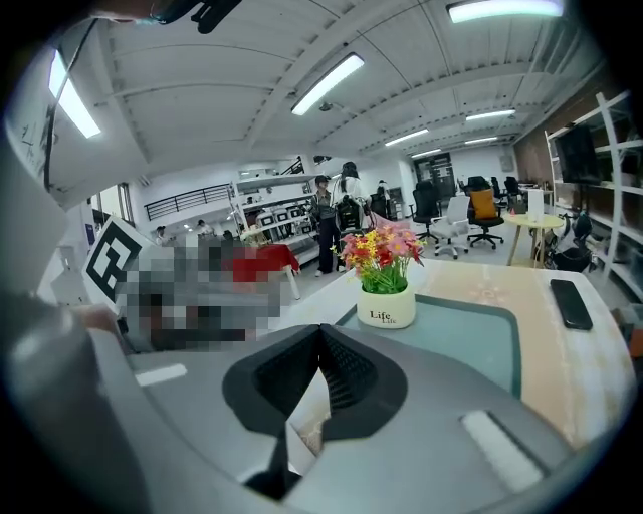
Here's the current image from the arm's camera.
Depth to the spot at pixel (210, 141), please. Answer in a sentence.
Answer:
The spot at pixel (210, 141) lies at roughly 6.9 feet from the camera.
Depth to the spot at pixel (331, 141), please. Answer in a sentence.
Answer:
The spot at pixel (331, 141) lies at roughly 12.1 feet from the camera.
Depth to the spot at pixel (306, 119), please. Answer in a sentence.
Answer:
The spot at pixel (306, 119) lies at roughly 8.2 feet from the camera.
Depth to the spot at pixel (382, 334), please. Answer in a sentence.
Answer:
The spot at pixel (382, 334) lies at roughly 0.9 feet from the camera.
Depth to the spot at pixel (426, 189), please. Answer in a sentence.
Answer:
The spot at pixel (426, 189) lies at roughly 8.7 feet from the camera.
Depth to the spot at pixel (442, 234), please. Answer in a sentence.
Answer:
The spot at pixel (442, 234) lies at roughly 6.2 feet from the camera.
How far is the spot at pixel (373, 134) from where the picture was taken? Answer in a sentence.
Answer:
The scene depth at the spot at pixel (373, 134) is 11.9 feet.
